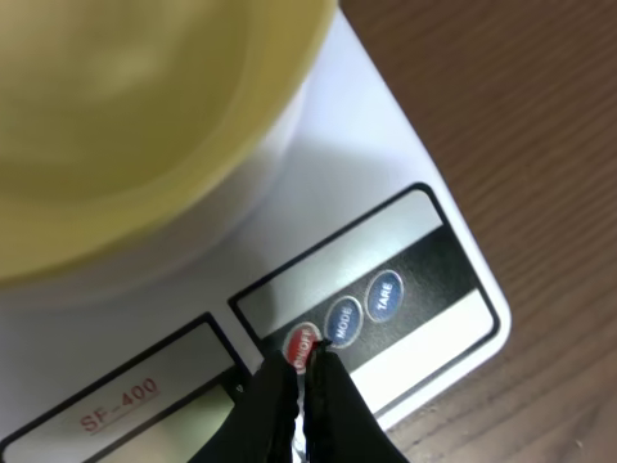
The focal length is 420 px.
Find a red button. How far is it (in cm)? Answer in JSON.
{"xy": [300, 344], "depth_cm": 12.1}
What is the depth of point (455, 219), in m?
0.13
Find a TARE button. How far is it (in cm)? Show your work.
Pixel: (386, 295)
Opposite edges: (384, 272), (384, 320)
Size in pixels = 320 - 272 = 48 px
True size: about 1.5 cm
Depth = focal length * true size / size in pixels = 420 * 1.5 / 48 = 13.1 cm
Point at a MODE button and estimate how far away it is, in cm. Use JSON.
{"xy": [341, 319], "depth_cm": 12.3}
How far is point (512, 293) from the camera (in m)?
0.15
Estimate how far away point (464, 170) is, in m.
0.15
